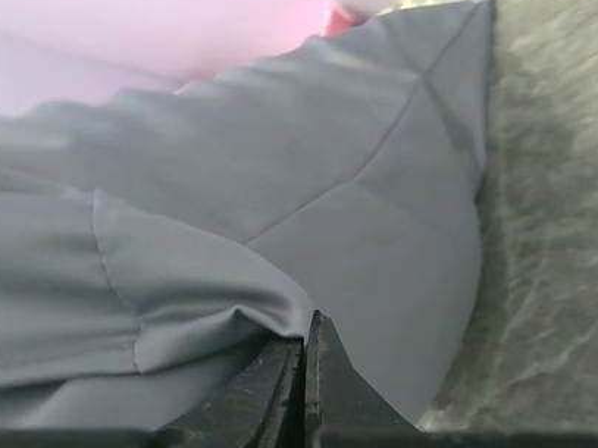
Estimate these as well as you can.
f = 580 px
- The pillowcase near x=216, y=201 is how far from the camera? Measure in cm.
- about 24.4cm
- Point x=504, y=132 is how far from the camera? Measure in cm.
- about 40.7cm
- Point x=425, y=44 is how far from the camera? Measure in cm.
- about 40.6cm
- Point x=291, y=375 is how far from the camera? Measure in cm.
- about 10.1cm
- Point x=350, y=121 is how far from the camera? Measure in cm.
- about 31.7cm
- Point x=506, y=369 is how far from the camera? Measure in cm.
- about 35.8cm
